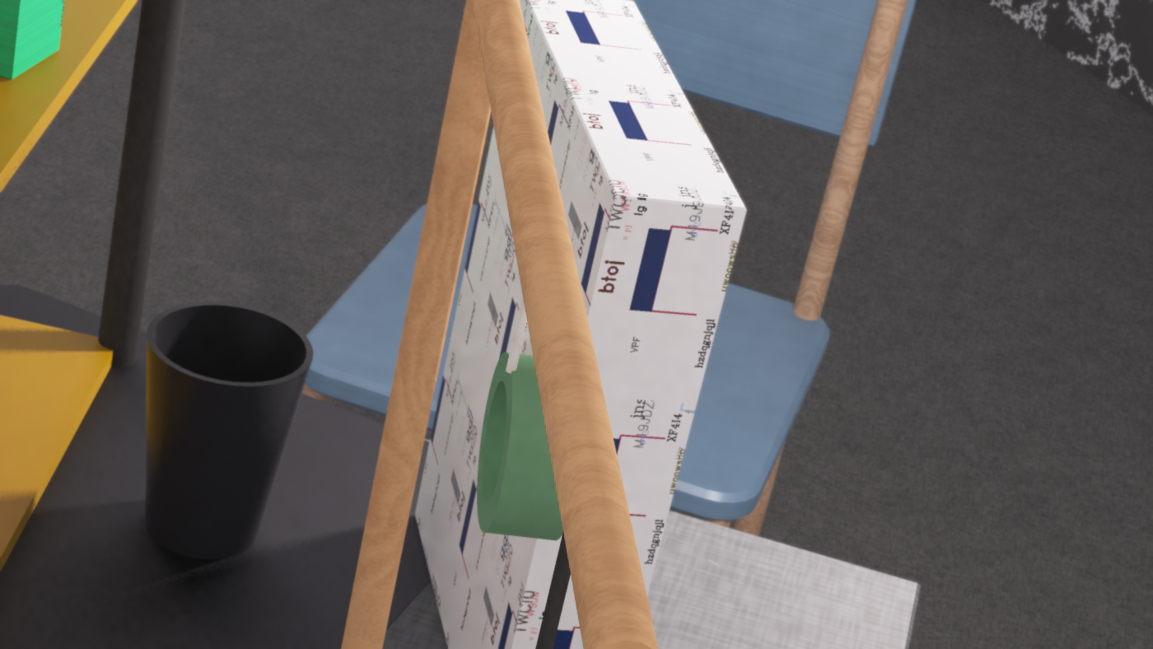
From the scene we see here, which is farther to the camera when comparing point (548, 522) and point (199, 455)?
point (199, 455)

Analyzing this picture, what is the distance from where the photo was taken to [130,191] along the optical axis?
1.235m

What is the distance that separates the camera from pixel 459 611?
3.649 ft

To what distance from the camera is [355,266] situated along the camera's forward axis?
137.49 inches

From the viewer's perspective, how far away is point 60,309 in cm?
132.0

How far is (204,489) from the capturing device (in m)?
1.128

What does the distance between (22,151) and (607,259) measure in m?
0.226

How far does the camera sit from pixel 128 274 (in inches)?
49.46

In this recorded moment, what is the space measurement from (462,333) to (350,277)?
2.327m

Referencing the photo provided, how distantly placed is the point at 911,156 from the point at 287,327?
3.162 metres

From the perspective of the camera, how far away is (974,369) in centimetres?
359.4

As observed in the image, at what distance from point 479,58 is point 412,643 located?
16.07 inches

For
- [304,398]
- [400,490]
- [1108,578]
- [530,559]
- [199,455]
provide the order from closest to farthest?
1. [400,490]
2. [530,559]
3. [199,455]
4. [304,398]
5. [1108,578]

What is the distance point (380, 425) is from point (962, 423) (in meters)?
2.250

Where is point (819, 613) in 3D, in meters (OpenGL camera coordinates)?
(0.115, -0.136, -1.213)

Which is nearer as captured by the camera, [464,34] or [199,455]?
[464,34]

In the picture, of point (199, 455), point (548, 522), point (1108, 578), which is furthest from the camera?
point (1108, 578)

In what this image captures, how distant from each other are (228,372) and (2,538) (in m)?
0.126

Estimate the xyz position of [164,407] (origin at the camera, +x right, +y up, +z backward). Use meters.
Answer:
(-0.178, -0.036, -1.114)

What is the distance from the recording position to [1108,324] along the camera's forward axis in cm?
381.4

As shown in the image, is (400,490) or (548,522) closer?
(548,522)

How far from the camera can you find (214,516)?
113.7 centimetres

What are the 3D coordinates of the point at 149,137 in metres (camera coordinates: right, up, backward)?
(-0.203, 0.089, -1.222)
